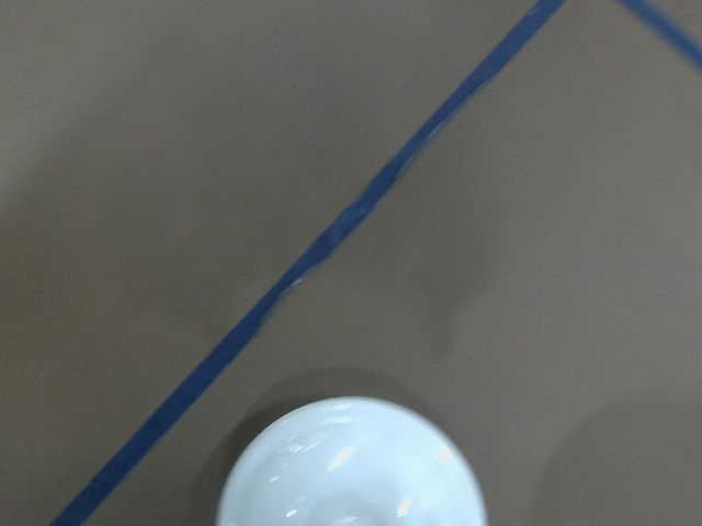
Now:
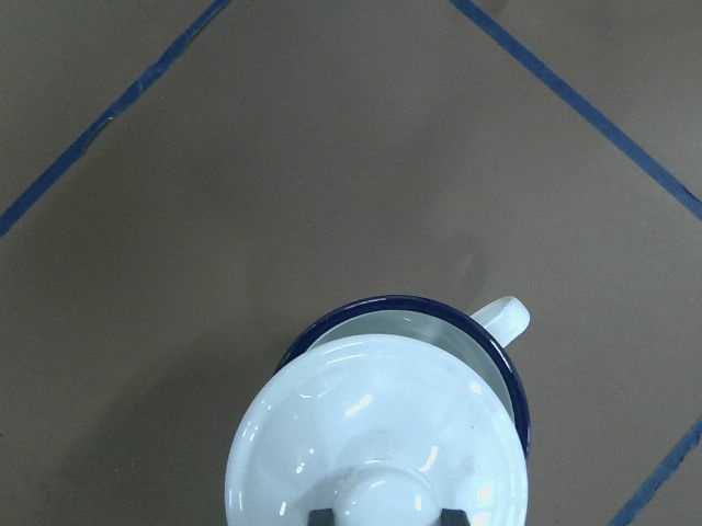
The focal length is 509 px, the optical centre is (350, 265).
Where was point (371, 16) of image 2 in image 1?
[626, 153]
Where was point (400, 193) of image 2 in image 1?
[674, 404]
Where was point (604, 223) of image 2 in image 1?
out of view
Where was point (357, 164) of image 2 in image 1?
[614, 363]
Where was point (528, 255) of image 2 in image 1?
out of view
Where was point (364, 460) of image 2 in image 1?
out of view
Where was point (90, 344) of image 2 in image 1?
out of view
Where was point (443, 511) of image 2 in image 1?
out of view
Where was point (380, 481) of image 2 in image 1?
out of view
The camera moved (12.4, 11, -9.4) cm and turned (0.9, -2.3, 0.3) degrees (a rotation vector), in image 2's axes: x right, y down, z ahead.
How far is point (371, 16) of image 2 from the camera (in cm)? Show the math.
In image 1: (626, 153)
Lens distortion: small
Corrected for the turn = (626, 153) rotated by (-0.9, 2.3, -0.3) degrees = (651, 157)
Parallax in x = 651 - 371 = 280 px
Pixels from centre = 651 - 350 = 301 px
Depth = (focal length · move right - pixels from centre · move ahead) / parallax = (509 · 12.4 - 301 · (-9.4)) / 280 = (6311.6 - (-2829.4)) / 280 = 9141 / 280 = 32.6 cm
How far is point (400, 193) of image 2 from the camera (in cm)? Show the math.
In image 1: (674, 404)
Lens distortion: small
Corrected for the turn = (674, 404) rotated by (-0.9, 2.3, -0.3) degrees = (706, 415)
Parallax in x = 706 - 400 = 306 px
Pixels from centre = 706 - 350 = 356 px
Depth = (focal length · move right - pixels from centre · move ahead) / parallax = (509 · 12.4 - 356 · (-9.4)) / 306 = (6311.6 - (-3346.4)) / 306 = 9658 / 306 = 31.6 cm
